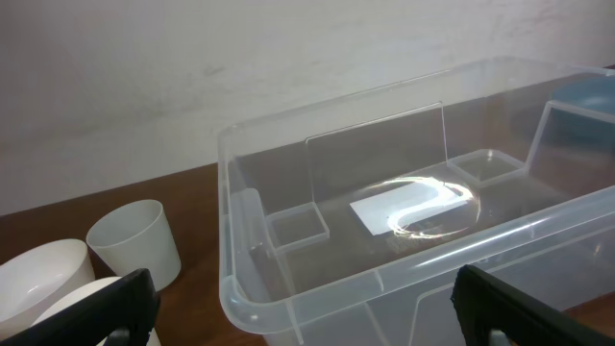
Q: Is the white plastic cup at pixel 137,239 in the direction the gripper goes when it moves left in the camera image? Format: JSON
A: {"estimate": "yes"}
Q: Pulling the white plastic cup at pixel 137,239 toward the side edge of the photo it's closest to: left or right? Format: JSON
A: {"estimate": "left"}
